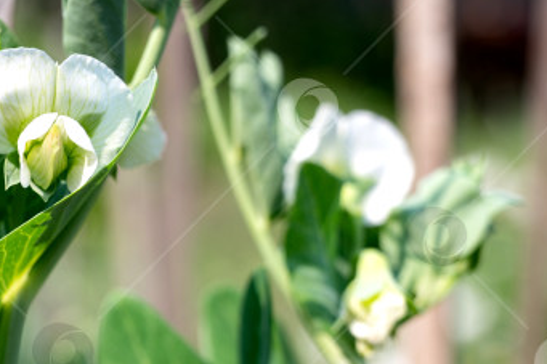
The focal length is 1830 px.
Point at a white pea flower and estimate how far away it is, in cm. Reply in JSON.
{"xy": [55, 117], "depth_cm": 27.2}
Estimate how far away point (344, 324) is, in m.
0.321
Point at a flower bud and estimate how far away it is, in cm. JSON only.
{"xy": [374, 302], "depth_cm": 31.8}
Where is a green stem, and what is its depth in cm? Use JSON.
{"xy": [254, 212], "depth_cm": 35.8}
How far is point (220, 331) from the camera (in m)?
0.376
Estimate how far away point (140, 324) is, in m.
0.343
